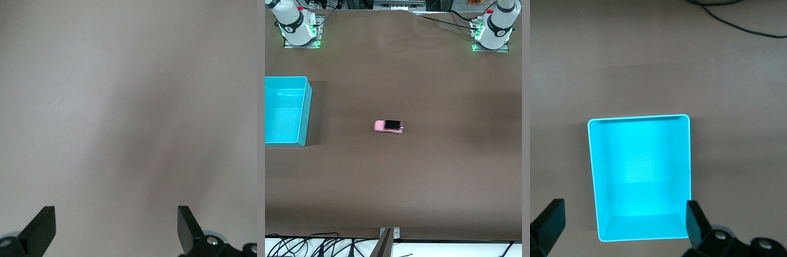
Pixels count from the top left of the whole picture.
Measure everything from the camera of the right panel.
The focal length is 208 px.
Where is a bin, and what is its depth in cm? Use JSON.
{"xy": [639, 170], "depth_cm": 58.8}
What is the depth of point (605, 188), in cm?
58.3
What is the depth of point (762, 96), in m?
0.562
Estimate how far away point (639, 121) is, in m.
0.569
